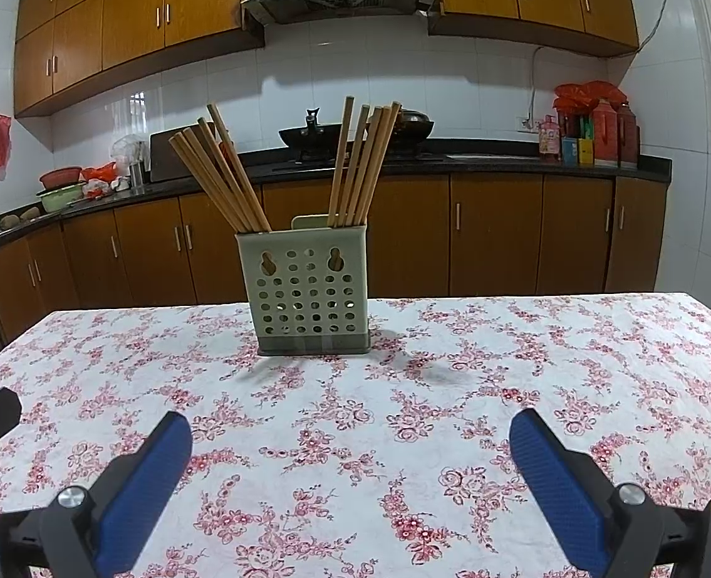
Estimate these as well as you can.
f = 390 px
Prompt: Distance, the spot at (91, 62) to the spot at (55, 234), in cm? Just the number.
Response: 95

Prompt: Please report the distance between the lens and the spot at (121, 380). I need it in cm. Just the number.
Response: 38

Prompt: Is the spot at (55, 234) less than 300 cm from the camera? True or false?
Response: true

